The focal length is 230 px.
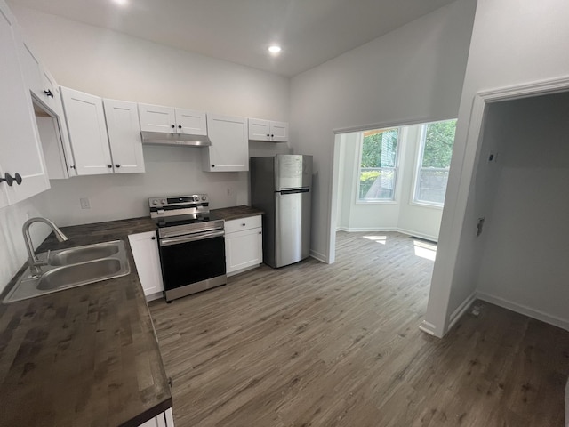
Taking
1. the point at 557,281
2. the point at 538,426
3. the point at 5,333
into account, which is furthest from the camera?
the point at 557,281

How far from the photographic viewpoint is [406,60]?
2471mm

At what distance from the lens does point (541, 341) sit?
85.0 inches

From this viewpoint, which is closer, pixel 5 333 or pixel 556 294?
pixel 5 333

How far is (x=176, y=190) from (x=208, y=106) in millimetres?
1253

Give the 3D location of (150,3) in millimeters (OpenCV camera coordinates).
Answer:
(-1183, -1859, 2043)

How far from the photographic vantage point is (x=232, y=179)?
3.60 m

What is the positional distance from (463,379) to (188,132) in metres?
3.57

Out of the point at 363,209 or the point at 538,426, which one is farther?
the point at 363,209

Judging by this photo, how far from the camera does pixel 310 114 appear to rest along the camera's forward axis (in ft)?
12.0

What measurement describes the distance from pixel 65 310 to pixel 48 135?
1.57 meters

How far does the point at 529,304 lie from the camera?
2.54 m

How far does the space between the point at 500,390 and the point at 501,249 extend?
1.63 meters

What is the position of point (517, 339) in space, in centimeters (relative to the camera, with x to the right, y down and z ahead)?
(220, 119, 218)

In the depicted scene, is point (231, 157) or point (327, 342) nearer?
point (327, 342)

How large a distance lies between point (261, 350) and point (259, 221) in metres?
1.72

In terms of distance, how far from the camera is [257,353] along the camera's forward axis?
2.01m

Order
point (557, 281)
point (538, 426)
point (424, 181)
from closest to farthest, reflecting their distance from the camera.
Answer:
1. point (538, 426)
2. point (557, 281)
3. point (424, 181)

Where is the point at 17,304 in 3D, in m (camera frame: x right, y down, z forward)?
(-1.38, 0.47, 1.20)

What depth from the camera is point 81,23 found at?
2330mm

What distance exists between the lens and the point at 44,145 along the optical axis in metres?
1.88

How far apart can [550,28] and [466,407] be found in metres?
2.48

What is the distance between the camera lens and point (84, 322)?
1.08m
